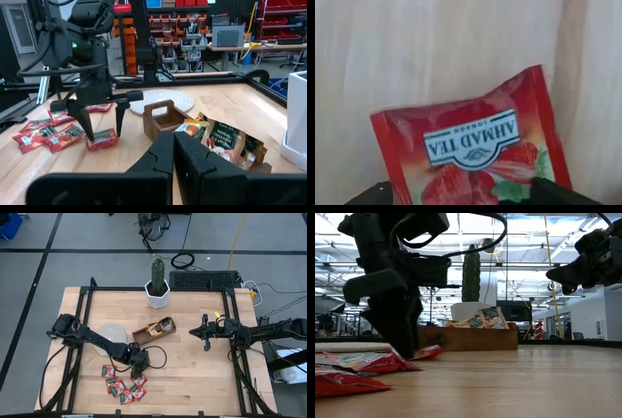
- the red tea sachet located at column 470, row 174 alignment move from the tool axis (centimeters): 0.3 right and 1.1 up
